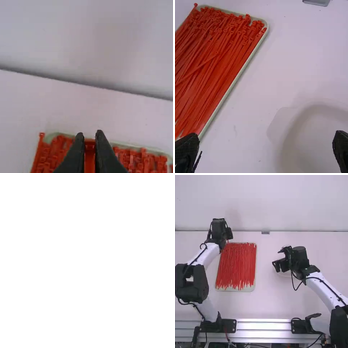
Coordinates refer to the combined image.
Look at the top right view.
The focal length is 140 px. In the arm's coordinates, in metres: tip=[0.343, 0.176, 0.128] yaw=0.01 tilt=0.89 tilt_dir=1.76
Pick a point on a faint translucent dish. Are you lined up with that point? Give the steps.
Faint translucent dish: pixel (319, 137)
Going straight down, the gripper lands at: (285, 145)
Offset right in the image ≈ 0.054 m
Offset up in the image ≈ 0.013 m
Image right, in the arm's axes = (cos(yaw), sin(yaw)) = (cos(0.01), sin(0.01)) = (1.000, 0.010)
Image up, in the arm's axes = (-sin(yaw), cos(yaw)) = (-0.010, 1.000)
Move = offset right × image right + offset up × image up = 0.054 × (1.000, 0.010) + 0.013 × (-0.010, 1.000) = (0.054, 0.014) m
Target = tip + move = (0.343, 0.176) + (0.054, 0.014) = (0.397, 0.190) m
Length of the move = √(0.054² + 0.014²) = 0.056 m
Lined up (within 0.02 m)? 0.056 ≥ 0.02, so no
